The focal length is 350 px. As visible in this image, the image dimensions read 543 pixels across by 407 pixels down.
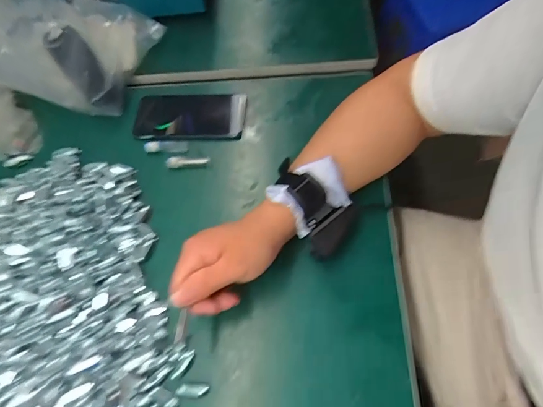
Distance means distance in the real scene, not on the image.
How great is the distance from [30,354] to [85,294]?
69 mm

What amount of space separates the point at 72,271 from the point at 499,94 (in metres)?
0.460

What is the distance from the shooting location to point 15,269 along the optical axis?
364mm

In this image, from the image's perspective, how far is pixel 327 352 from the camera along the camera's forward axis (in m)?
0.357

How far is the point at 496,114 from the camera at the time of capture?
0.336m

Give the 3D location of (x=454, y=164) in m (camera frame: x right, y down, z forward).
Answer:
(0.264, -0.057, 0.508)

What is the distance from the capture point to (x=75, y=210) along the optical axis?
421mm

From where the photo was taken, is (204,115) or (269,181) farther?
(204,115)

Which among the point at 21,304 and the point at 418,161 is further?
the point at 418,161

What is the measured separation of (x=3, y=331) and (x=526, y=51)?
21.04 inches

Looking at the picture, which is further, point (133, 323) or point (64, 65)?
point (64, 65)

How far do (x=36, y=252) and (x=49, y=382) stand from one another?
0.131m

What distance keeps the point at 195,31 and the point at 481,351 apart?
621 mm

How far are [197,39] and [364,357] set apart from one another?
0.522m

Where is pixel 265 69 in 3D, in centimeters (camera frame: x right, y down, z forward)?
(-0.9, -20.1, 52.7)

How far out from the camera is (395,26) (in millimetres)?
1111

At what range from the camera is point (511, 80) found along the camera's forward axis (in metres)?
0.311

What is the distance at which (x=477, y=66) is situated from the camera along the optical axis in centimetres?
30.7

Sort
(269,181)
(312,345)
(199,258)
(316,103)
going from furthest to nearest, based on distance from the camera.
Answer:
(316,103), (269,181), (312,345), (199,258)

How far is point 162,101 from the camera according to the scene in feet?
1.692

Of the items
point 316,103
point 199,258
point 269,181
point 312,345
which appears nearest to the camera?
point 199,258

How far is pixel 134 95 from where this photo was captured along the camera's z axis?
1.714ft

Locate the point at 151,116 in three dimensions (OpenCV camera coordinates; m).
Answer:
(-0.178, -0.129, 0.521)
